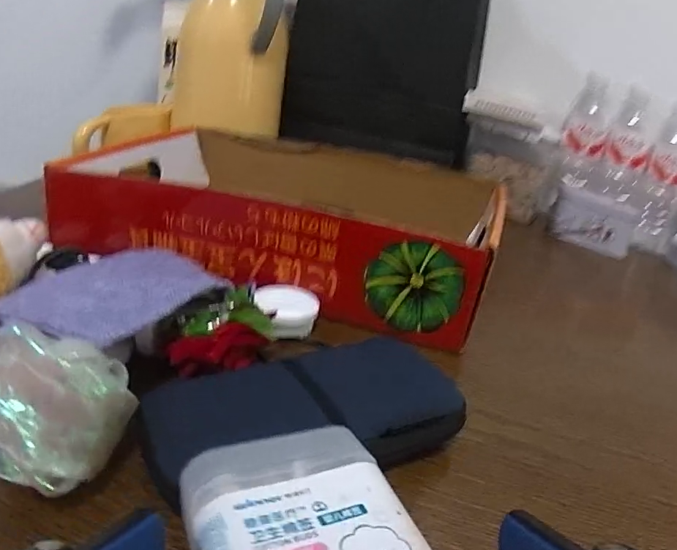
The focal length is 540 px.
1. What distance separates point (x=538, y=241) from the camera, in centimetres? Round it. Number only.
60
2. At what distance from the camera does point (x=409, y=359) appear, in centimetres? Round it. Number only.
25
3. Depth of point (x=503, y=281) from the viewer, in centimetres? Round it. Number only.
45
4. How much farther off is point (x=519, y=65) than point (x=53, y=278), in centimetres? Round it. Number only.
45
5. How far is point (x=519, y=65) to point (x=53, y=278), in centimetres? Round it. Number only.
68
